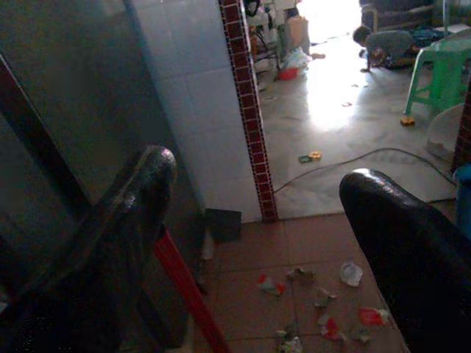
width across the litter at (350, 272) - 7 cm
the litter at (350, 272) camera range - 107 cm
